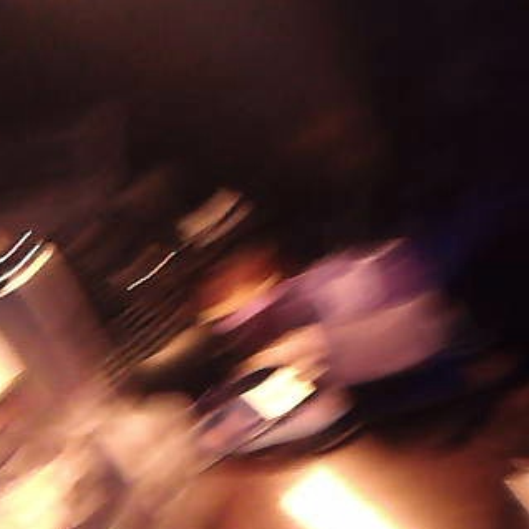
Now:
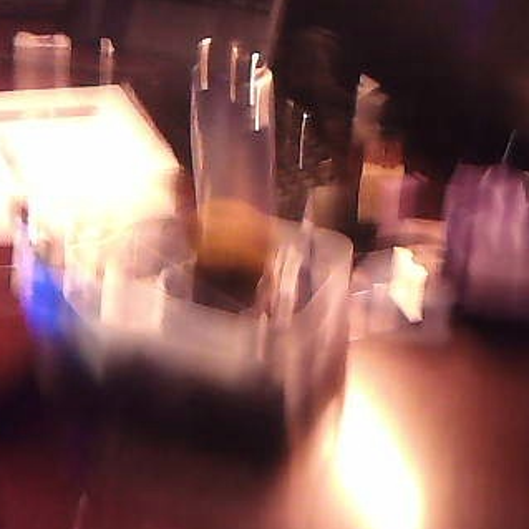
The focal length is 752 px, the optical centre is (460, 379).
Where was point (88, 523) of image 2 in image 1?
out of view
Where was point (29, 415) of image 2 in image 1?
out of view
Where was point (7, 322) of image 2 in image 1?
out of view
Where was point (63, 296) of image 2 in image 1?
out of view
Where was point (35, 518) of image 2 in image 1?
out of view
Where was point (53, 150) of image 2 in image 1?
out of view
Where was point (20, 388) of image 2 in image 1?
out of view
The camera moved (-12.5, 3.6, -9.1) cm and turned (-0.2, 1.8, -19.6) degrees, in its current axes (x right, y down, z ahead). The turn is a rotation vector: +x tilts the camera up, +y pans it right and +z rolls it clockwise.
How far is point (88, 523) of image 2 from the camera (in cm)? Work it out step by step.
In image 1: out of view, so can't triangulate
Estimated depth: about 49.6 cm
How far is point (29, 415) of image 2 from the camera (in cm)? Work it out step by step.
In image 1: out of view, so can't triangulate
Estimated depth: about 57.6 cm
